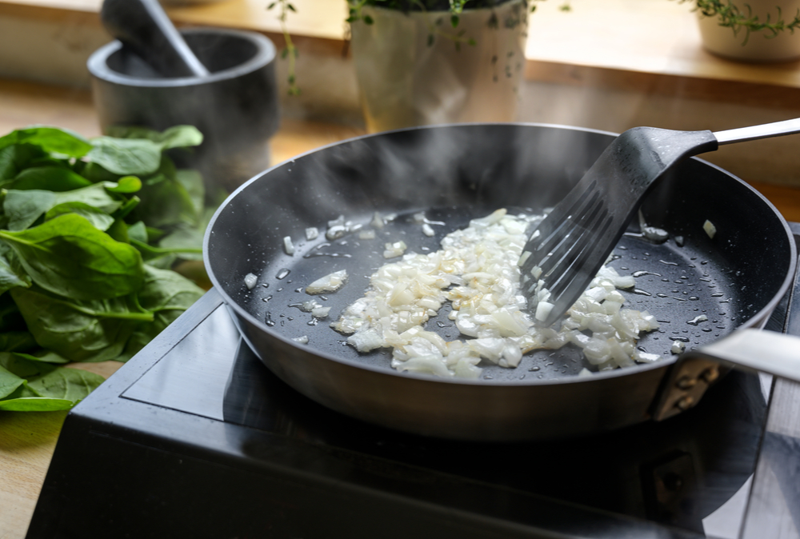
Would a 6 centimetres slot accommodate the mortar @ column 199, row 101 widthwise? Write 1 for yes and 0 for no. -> 0
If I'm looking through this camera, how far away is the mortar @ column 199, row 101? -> That's 60.1 centimetres.
